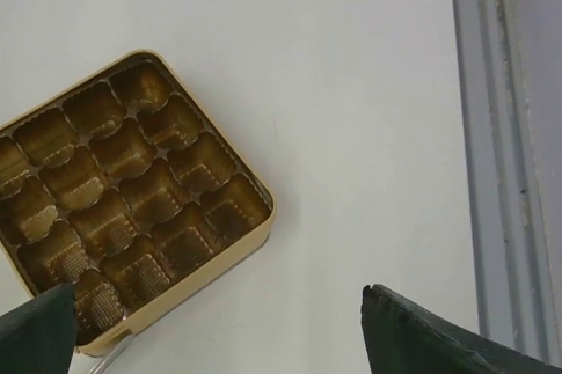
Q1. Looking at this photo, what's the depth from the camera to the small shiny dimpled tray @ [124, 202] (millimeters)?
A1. 382

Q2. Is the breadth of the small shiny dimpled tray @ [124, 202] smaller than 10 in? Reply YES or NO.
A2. YES.

